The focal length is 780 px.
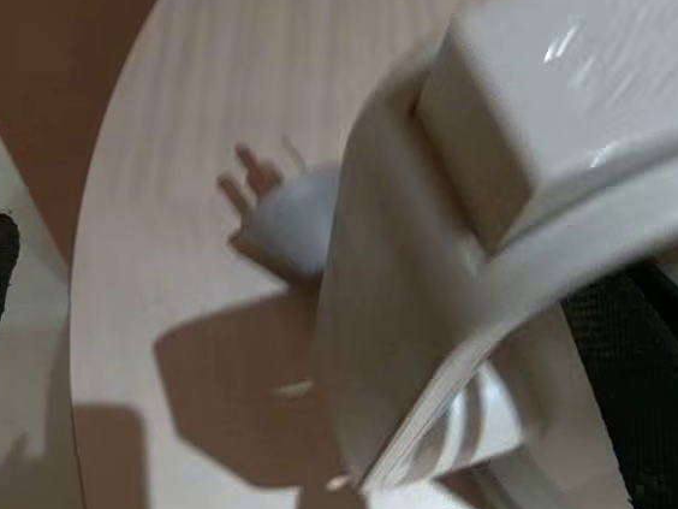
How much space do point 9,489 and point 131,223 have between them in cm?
90.8

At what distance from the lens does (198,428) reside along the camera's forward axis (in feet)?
0.757

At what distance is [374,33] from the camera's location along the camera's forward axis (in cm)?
32.7

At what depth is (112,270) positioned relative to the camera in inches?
9.95

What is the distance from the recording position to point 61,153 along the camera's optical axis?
0.755 meters

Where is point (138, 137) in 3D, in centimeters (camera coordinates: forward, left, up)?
(27.9, 7.3, 4.3)

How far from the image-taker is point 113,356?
238mm

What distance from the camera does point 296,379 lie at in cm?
24.2

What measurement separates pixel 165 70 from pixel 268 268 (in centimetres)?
9.3

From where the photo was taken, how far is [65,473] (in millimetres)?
1025

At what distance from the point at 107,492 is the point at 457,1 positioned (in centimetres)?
24.7

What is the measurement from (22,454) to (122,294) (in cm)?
90.9

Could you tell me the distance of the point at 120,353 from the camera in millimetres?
239

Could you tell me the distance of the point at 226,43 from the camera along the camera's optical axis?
306 mm

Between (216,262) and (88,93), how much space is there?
478 mm

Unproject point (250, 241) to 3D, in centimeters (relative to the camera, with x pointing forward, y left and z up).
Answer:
(26.2, 3.0, 0.4)

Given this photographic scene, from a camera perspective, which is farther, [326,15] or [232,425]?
[326,15]

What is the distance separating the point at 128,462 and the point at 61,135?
57.5 cm

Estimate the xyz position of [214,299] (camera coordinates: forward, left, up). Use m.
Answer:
(0.252, 0.041, -0.015)
